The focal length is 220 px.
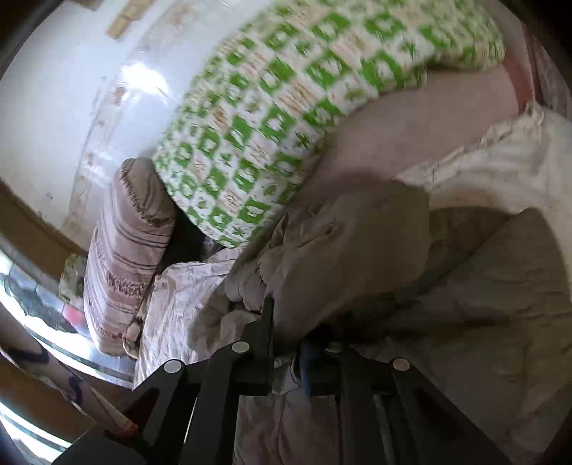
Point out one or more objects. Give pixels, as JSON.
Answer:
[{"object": "hood", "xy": [357, 243]}]

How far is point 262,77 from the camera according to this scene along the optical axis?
20.5 cm

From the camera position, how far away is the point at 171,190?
37.3 centimetres

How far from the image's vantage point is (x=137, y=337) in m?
0.572

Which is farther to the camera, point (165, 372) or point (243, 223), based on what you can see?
point (243, 223)

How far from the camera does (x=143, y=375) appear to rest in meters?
0.496

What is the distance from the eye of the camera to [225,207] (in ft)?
1.113

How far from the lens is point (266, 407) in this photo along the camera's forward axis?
0.183m

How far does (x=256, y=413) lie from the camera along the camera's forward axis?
18.3cm

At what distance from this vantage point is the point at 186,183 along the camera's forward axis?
0.344m

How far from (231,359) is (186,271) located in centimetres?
48.9

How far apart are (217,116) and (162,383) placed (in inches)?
12.18

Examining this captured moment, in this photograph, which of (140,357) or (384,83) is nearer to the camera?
(384,83)

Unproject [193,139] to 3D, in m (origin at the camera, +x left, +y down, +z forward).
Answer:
(0.139, -0.167, 0.294)

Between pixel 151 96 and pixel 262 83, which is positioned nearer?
pixel 262 83

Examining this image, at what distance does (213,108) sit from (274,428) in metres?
0.397

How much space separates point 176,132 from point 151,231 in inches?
10.23

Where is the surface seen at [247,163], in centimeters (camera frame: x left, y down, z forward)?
(4.9, -11.5, 28.5)
